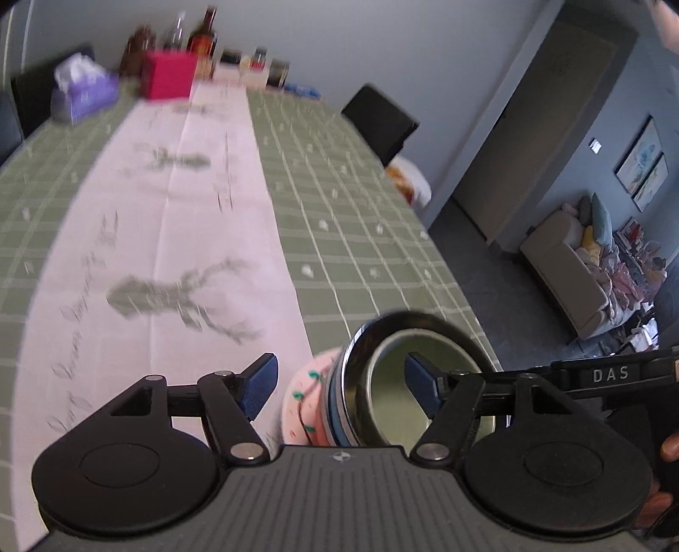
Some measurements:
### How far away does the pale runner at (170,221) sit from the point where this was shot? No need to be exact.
The camera is 14 inches from the pale runner at (170,221).

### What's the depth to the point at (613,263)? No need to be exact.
94 inches, roughly.

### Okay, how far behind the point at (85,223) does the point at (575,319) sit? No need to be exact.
64 inches more distance.

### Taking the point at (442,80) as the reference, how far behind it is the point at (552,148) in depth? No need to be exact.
That's about 30 inches.

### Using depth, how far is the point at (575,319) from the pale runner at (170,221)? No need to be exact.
About 102 inches, straight-line.

